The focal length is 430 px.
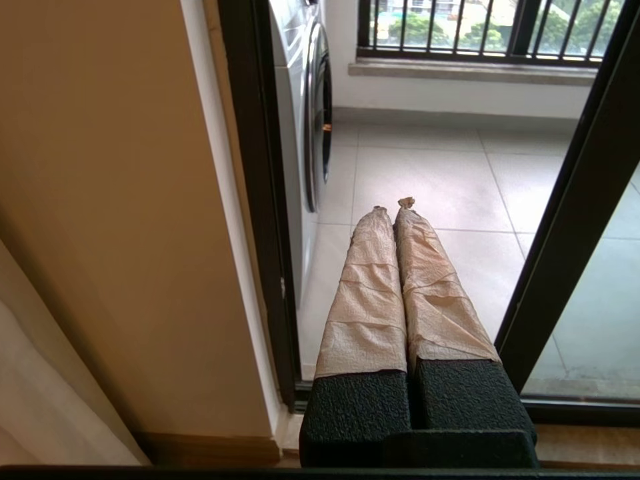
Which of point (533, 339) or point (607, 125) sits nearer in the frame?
point (607, 125)

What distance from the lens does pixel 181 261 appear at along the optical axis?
2.175 ft

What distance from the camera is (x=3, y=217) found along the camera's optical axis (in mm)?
670

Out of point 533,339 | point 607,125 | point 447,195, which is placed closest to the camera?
point 607,125

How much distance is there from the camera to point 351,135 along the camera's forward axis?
7.024 ft

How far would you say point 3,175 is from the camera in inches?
24.19

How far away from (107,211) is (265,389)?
46.7cm

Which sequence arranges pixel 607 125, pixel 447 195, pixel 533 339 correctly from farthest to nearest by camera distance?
pixel 447 195
pixel 533 339
pixel 607 125

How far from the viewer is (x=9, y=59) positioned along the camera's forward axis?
501 mm

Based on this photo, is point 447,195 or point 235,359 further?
point 447,195

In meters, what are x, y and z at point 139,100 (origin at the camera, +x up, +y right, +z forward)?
(0.157, -0.201, 0.503)

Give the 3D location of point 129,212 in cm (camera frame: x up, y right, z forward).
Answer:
(3.8, -26.2, 61.7)

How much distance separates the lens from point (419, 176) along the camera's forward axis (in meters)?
1.872

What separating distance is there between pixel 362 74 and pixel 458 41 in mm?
501

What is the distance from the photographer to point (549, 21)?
1950 millimetres

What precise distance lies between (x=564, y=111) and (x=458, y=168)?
0.700 meters

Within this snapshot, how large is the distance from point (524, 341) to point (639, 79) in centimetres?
48.4

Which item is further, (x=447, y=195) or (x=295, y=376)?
(x=447, y=195)

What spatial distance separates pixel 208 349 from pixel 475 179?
141.9 cm

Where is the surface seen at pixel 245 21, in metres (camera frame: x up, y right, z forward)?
(0.253, -0.085, 0.511)

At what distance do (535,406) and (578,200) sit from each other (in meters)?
0.625

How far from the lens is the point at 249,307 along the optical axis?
29.32 inches

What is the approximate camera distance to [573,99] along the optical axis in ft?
6.603
